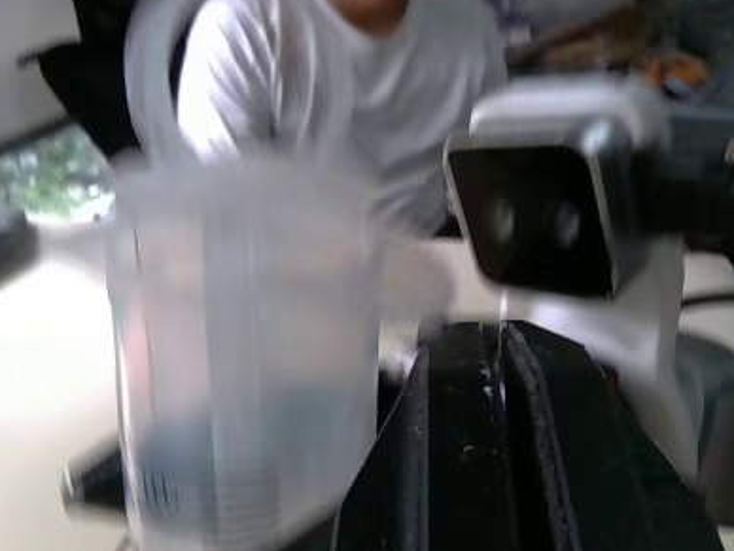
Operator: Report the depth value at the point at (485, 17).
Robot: around 1043 mm
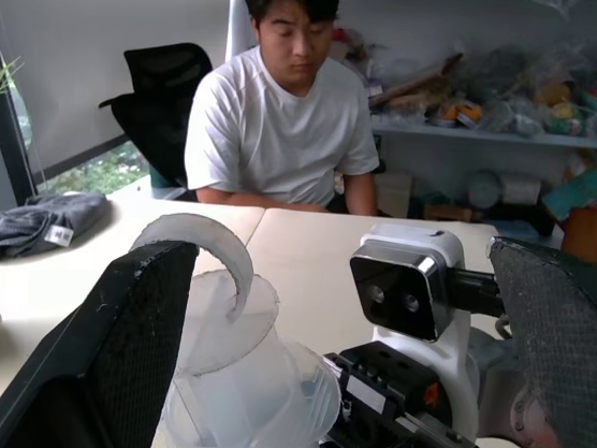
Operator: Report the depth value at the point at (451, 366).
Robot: around 190 mm
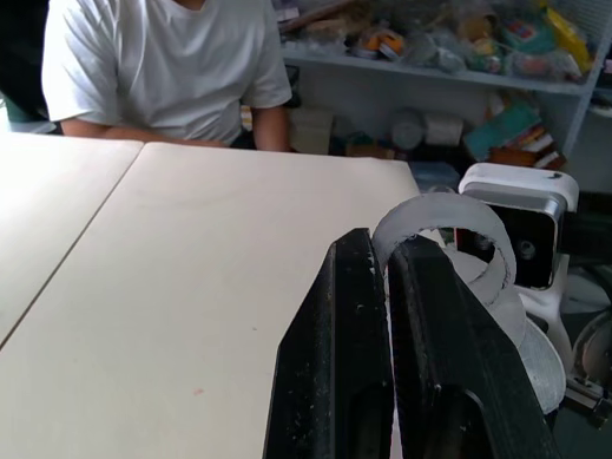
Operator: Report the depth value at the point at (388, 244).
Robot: around 88 mm
